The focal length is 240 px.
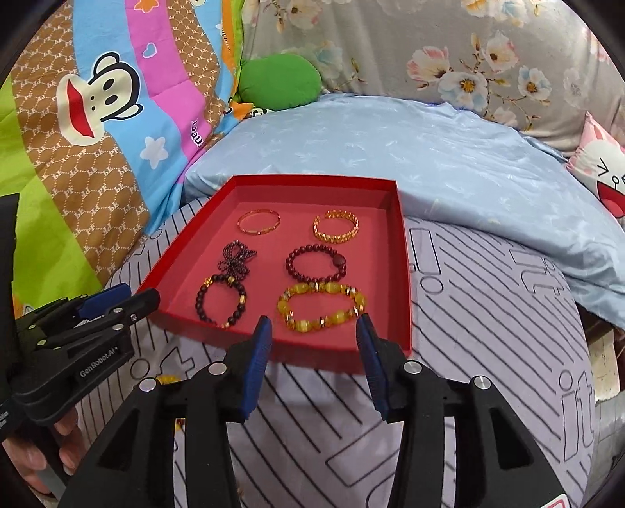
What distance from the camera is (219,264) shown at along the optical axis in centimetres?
27.1

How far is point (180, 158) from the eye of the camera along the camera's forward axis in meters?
0.399

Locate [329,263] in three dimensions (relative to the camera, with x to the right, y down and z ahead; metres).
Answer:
(0.017, 0.001, 0.265)

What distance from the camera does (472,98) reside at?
66.7 centimetres

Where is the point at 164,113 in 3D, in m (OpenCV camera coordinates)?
(-0.297, -0.298, 0.345)

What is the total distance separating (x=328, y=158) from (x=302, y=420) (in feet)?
1.252

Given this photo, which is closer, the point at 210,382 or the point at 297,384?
the point at 210,382

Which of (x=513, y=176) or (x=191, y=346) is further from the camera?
(x=513, y=176)

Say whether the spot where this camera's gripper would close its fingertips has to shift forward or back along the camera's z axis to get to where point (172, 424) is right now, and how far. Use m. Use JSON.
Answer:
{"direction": "back", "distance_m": 0.069}

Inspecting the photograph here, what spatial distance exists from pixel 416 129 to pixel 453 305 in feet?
1.739

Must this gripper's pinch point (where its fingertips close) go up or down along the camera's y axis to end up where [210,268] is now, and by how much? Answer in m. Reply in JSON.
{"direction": "up", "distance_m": 0.030}

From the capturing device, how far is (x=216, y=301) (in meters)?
0.237

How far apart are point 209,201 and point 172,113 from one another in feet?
0.898

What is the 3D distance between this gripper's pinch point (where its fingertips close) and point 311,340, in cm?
7.7

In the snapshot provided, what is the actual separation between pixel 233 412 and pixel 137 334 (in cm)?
22.6

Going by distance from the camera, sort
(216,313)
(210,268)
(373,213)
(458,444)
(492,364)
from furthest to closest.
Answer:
(373,213)
(210,268)
(216,313)
(492,364)
(458,444)

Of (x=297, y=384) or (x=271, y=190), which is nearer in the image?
(x=297, y=384)

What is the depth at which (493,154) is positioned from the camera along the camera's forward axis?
45.3 centimetres

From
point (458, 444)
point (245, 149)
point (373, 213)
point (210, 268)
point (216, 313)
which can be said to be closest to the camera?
point (458, 444)

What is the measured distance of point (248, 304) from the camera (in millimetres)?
233

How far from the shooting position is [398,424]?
0.469ft

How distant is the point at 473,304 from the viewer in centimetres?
20.9

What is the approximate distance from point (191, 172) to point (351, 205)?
31.9 centimetres

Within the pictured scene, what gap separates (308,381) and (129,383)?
0.599 feet

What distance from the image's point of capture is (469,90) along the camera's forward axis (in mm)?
648

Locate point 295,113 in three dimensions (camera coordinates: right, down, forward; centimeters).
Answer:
(-6.0, -50.3, 70.2)

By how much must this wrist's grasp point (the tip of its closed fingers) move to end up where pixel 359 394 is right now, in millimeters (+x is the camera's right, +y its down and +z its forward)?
(34, 64, 36)
